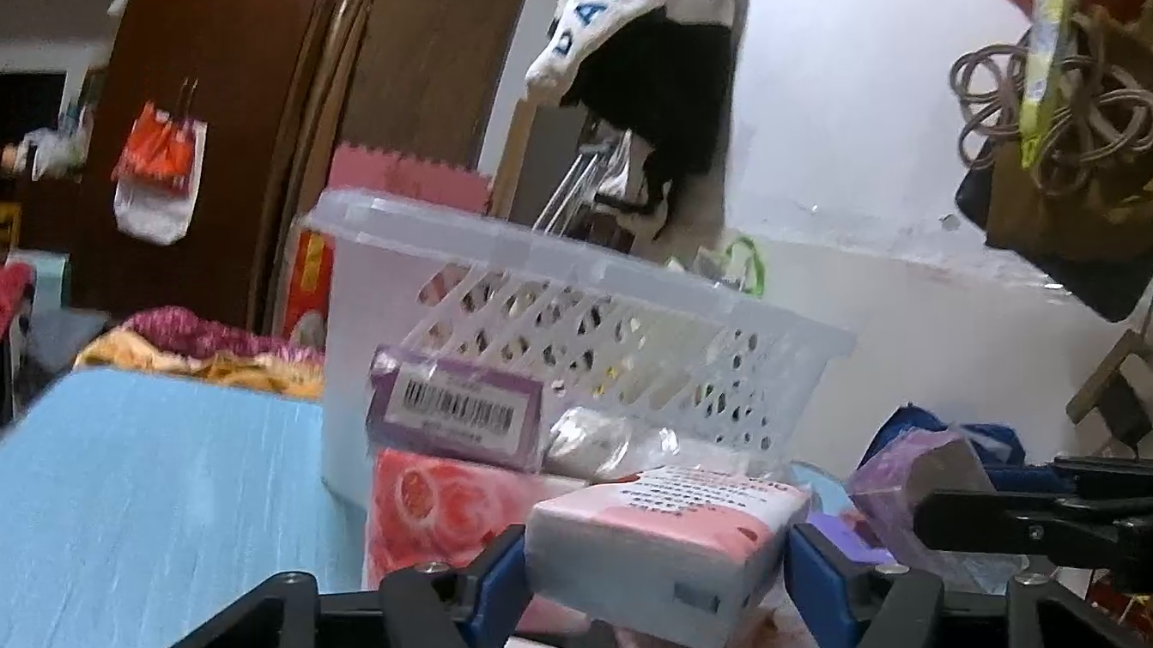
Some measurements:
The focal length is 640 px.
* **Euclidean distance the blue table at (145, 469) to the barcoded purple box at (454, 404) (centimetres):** 15
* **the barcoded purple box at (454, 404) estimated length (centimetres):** 6
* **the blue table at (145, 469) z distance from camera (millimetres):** 206
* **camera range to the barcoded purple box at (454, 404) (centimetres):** 20
